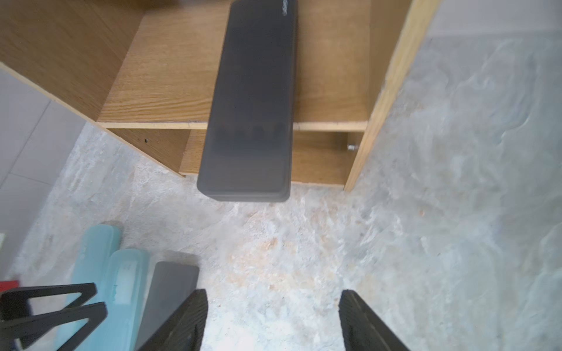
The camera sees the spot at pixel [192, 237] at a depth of 364 millimeters.
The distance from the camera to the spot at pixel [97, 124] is 249 millimeters.
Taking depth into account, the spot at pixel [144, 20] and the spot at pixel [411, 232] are 480 millimeters apart.
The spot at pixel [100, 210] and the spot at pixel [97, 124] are 274 millimeters apart.
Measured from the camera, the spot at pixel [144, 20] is 284 millimeters away.
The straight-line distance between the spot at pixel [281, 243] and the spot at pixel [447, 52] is 440 millimeters.
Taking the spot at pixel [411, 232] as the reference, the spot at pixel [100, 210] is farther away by 148 millimeters.
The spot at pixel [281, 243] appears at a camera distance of 322 millimeters.
